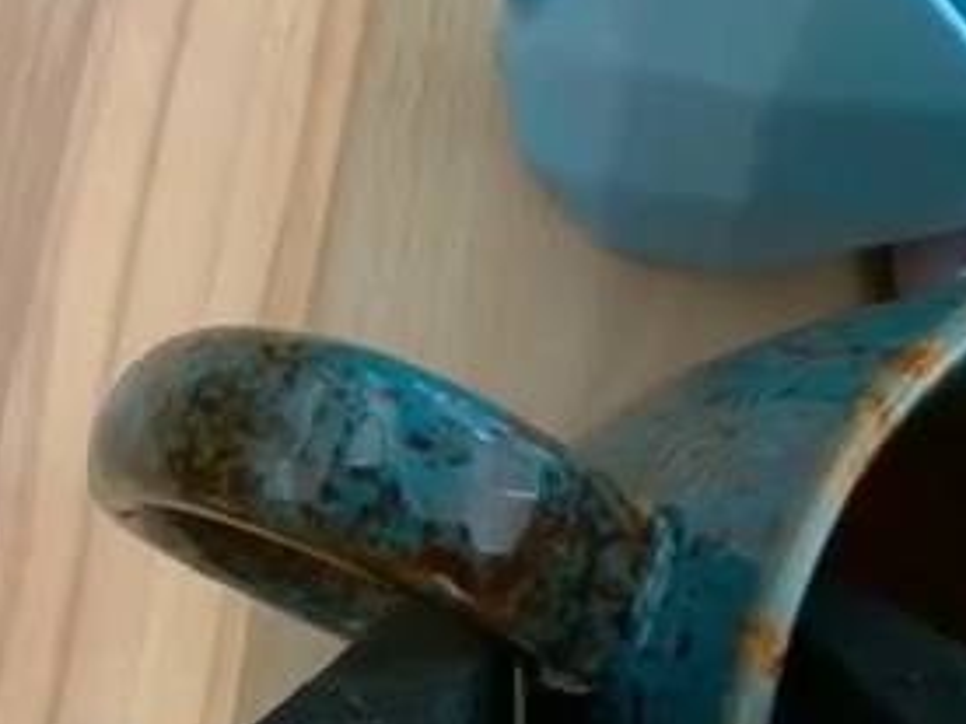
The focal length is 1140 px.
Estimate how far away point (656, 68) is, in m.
0.150
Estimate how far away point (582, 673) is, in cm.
8.7
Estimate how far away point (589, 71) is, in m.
0.164
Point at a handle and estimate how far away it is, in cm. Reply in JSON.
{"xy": [306, 466], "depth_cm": 7.8}
